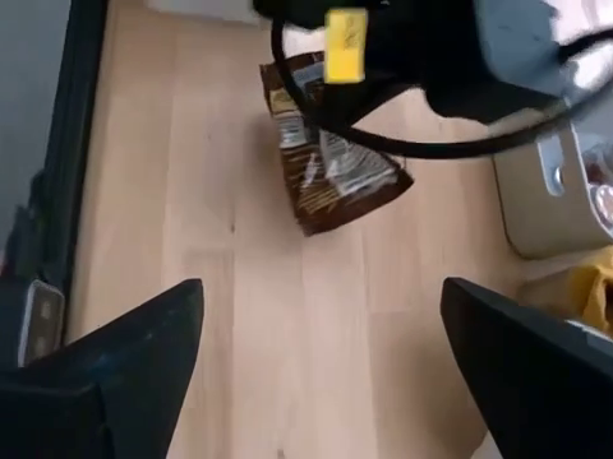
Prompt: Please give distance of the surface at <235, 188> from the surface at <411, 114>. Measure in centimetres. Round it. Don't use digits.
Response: Seventeen centimetres.

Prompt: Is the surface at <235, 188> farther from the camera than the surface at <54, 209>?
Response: Yes.

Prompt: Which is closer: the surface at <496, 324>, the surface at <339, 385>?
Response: The surface at <496, 324>.

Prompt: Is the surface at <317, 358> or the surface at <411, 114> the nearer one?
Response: The surface at <317, 358>.

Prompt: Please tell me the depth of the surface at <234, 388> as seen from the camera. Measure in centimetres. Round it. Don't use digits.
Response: Twenty-six centimetres.

